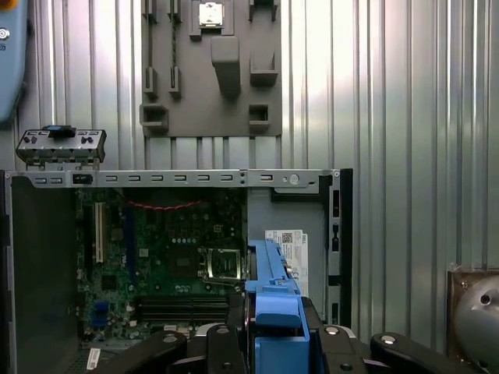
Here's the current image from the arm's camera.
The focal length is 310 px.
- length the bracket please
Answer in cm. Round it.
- It's about 9 centimetres long.
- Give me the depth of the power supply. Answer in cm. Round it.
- That's 31 centimetres.
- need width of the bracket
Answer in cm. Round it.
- Roughly 4 centimetres.
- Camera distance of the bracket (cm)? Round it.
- 33 centimetres from the camera.
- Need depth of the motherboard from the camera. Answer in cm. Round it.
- The motherboard sits about 45 centimetres away.
